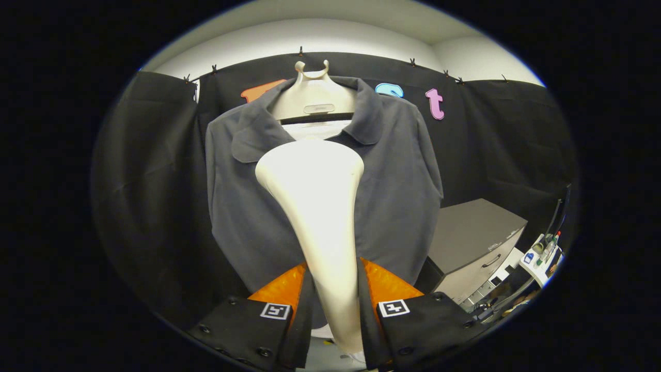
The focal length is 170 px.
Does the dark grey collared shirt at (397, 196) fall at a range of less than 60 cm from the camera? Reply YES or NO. YES
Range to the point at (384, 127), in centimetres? 28.7 cm.
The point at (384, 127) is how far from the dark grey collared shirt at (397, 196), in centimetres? About 15.7 cm, straight-line.
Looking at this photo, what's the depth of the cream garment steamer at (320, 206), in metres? Depth: 0.118 m.
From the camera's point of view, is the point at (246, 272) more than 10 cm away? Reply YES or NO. YES
